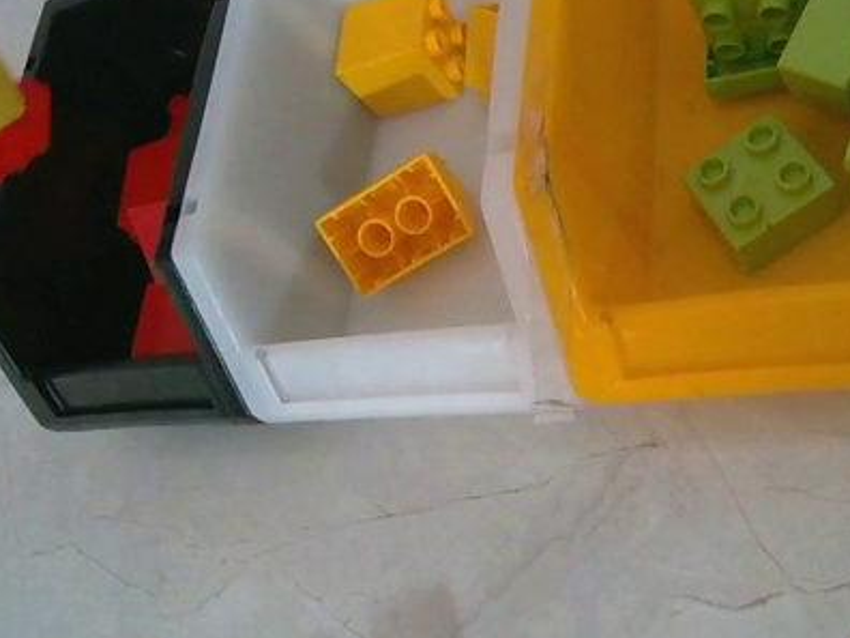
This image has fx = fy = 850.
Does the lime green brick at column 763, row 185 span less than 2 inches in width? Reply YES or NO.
YES.

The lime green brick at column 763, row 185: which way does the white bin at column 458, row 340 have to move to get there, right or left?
Right.

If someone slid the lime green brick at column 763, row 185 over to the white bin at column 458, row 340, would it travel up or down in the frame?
Down.

